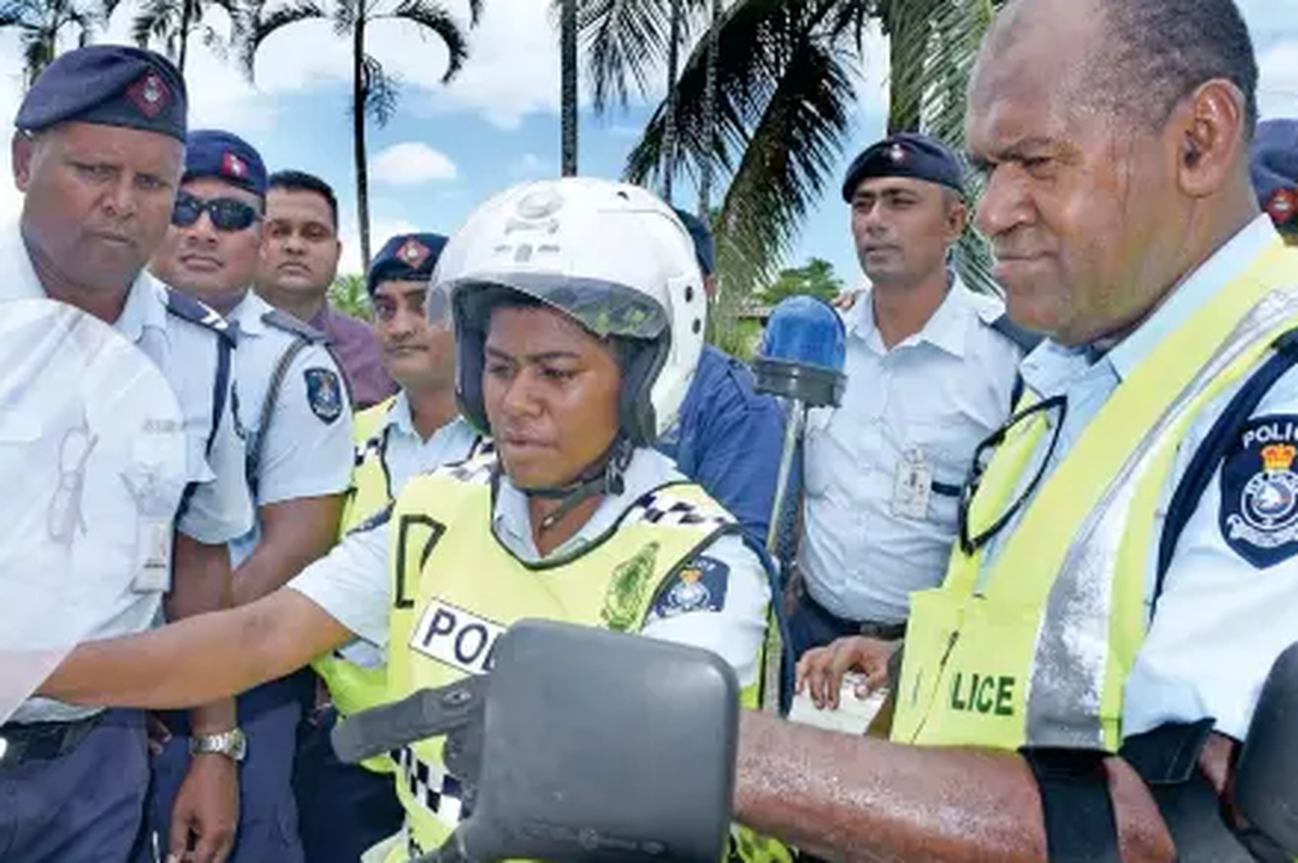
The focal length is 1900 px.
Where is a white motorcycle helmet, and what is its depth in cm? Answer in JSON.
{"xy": [583, 282], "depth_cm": 179.1}
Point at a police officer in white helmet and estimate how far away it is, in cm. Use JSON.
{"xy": [507, 560], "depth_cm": 179.9}
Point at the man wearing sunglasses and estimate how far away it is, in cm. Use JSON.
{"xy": [267, 557], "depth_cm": 244.3}
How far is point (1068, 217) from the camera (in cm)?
144.4
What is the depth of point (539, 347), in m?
1.822
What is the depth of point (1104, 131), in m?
1.432
